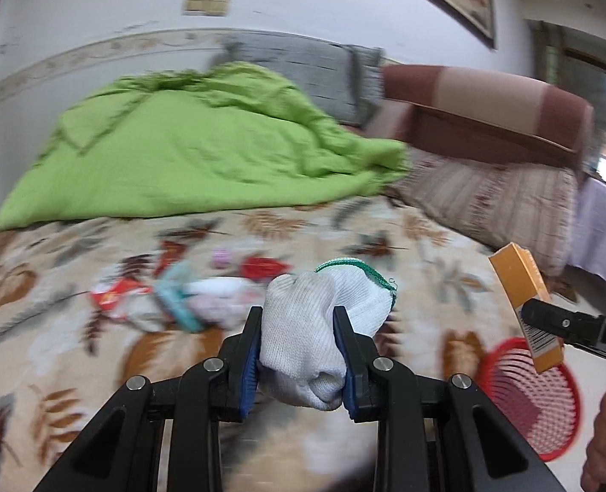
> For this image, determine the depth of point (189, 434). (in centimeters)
Around 4.7 cm.
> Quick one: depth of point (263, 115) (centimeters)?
Around 73.4 cm.
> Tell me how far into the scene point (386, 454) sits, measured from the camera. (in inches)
Around 1.7 in.
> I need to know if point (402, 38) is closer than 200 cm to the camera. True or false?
True.
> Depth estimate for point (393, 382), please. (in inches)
Around 2.7 in.
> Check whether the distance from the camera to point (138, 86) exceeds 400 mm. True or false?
True.
